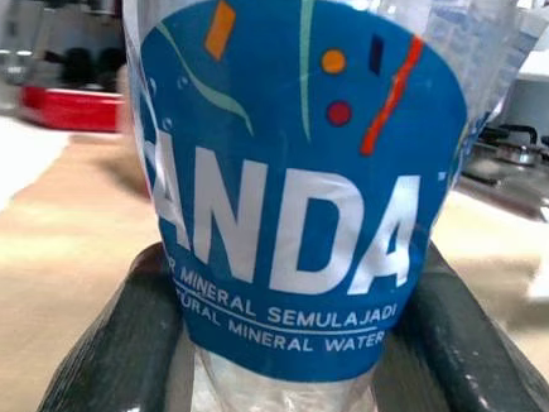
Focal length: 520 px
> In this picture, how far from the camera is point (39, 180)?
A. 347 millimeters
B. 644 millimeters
A. 347 millimeters
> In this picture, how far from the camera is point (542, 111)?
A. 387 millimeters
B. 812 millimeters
B. 812 millimeters
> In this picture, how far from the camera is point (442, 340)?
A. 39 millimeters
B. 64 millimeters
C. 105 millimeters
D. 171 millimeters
B. 64 millimeters
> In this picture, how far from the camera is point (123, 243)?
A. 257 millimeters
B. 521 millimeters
A. 257 millimeters
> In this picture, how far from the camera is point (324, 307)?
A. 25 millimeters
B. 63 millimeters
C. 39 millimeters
B. 63 millimeters
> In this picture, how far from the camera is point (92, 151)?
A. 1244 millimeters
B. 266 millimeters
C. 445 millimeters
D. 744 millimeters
C. 445 millimeters
